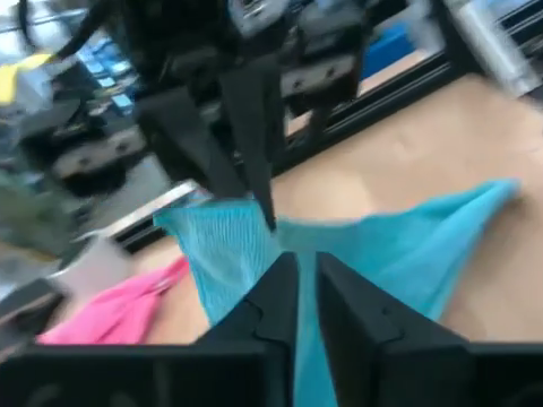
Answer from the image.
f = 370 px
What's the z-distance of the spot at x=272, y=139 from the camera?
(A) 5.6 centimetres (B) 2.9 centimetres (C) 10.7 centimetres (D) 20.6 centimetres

(D)

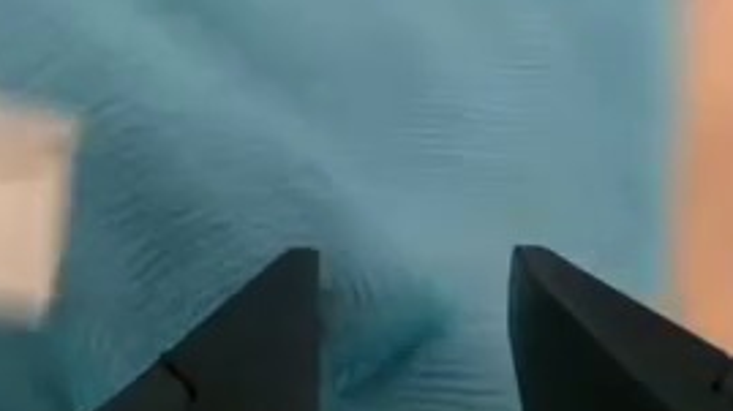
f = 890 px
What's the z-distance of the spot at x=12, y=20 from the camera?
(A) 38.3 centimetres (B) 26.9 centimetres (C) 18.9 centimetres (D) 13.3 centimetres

(D)

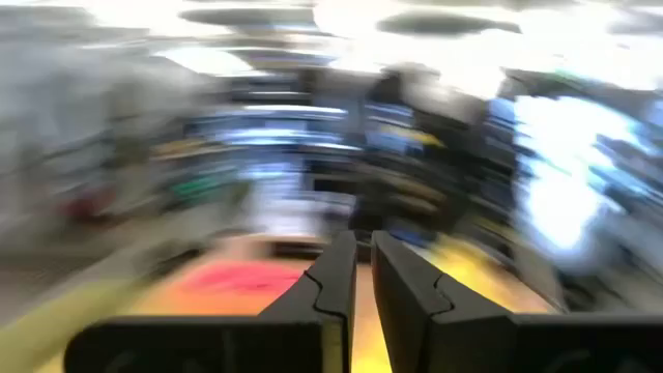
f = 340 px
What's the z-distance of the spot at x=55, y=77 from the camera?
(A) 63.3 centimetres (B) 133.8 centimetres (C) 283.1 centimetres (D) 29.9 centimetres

(C)

